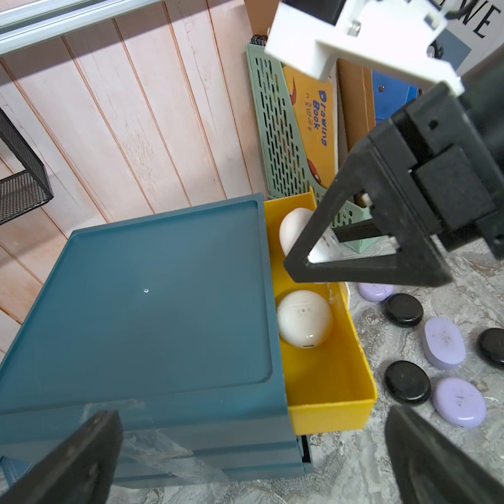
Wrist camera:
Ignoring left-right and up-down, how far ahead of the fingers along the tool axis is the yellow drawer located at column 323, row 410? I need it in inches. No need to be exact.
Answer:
2in.
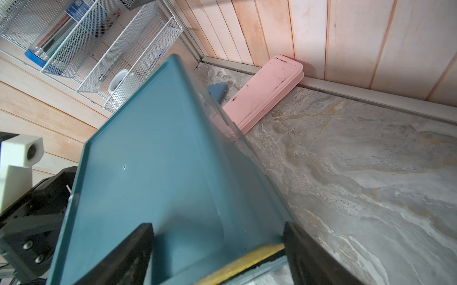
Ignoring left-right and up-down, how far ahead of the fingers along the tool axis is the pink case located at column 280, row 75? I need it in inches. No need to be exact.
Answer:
12in.
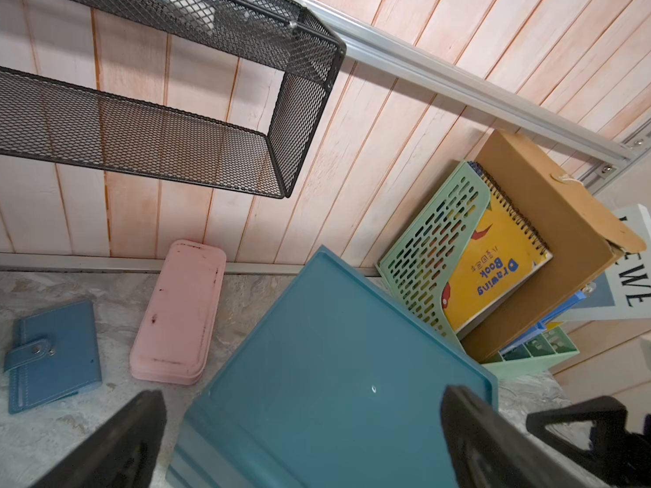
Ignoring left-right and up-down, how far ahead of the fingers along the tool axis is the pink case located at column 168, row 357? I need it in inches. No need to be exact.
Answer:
8in.
